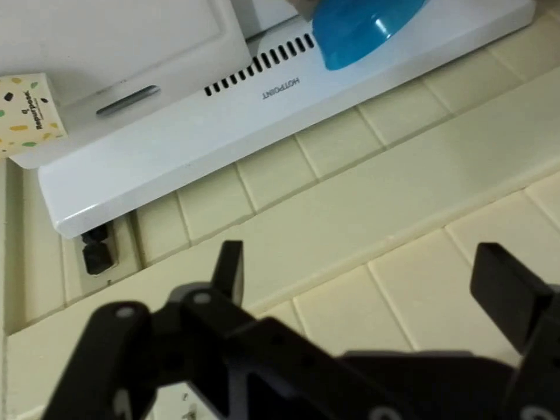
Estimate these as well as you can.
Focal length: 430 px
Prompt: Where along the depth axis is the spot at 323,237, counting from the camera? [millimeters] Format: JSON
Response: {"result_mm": 426}

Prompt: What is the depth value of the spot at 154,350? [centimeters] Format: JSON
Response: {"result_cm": 11.0}

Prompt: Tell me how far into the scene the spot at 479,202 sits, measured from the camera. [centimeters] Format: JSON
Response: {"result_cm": 40.3}

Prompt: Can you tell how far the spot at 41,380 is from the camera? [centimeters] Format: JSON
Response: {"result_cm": 42.6}

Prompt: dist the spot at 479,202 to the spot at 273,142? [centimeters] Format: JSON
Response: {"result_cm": 24.2}

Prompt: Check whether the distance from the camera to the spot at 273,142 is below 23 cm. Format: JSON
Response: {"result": false}

